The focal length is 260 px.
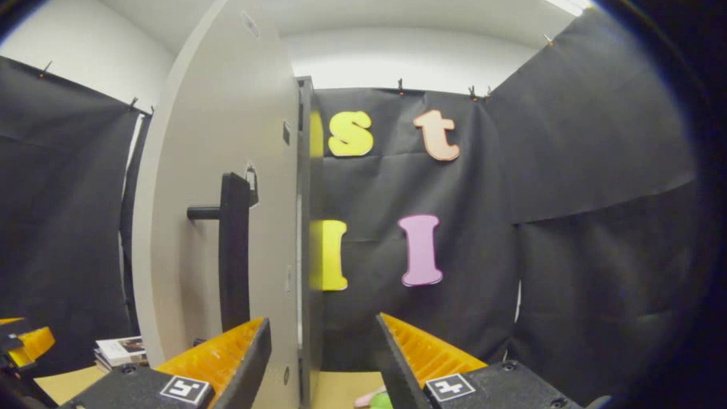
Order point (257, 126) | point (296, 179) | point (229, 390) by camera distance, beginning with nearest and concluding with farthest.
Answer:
point (229, 390)
point (257, 126)
point (296, 179)

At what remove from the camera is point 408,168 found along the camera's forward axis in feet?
3.00

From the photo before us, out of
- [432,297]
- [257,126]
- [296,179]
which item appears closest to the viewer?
[257,126]

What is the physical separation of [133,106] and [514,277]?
2017 millimetres

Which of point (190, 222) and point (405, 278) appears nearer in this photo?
point (190, 222)

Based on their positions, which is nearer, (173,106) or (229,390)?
(229,390)

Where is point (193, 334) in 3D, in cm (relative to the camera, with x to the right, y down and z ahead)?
(-11.1, 10.0, 12.2)

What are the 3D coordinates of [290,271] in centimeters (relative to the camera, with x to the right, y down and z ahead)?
(-11.2, 12.0, 37.7)

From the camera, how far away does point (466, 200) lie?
0.88 meters

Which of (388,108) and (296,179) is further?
(388,108)

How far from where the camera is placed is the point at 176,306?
0.374ft

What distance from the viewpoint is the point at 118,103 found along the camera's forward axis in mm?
756

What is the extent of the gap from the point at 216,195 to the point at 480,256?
0.87 metres

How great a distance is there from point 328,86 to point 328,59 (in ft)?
1.66

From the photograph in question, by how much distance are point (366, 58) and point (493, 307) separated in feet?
5.26

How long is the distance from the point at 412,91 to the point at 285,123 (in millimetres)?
863

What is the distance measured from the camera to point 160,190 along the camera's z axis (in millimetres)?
115

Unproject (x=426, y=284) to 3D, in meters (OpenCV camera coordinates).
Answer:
(0.224, 0.302, 0.817)

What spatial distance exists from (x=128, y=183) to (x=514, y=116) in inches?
66.77

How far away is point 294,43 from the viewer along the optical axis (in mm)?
1446

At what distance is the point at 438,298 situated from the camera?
812mm

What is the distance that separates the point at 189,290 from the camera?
131 millimetres

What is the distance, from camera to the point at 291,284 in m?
0.38
